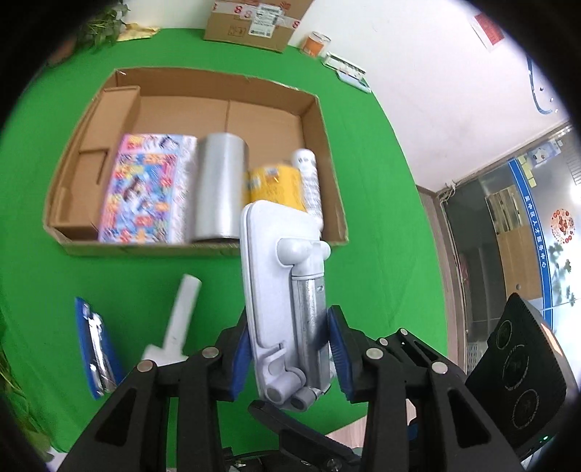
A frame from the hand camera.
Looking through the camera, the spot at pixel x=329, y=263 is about 38.5 centimetres away.
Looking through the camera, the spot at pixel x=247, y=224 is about 9.4 centimetres away.
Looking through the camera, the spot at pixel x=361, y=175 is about 49.2 centimetres away.
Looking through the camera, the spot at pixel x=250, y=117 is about 39.2 centimetres away.
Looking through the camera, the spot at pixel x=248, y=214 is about 9.4 centimetres away.
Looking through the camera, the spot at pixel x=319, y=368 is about 10.2 centimetres away.
